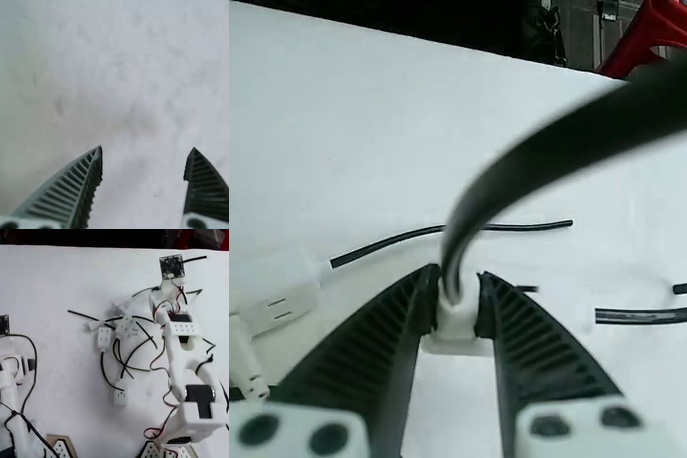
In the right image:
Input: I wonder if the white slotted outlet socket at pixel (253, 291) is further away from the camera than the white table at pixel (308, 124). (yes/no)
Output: no
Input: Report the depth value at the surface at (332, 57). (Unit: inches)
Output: around 11.3 in
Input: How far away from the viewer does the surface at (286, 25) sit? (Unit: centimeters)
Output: around 29.7 cm
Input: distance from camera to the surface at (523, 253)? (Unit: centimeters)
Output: around 23.5 cm
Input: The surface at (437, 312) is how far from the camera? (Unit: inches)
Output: around 4.9 in
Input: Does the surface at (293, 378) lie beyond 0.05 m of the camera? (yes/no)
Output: yes
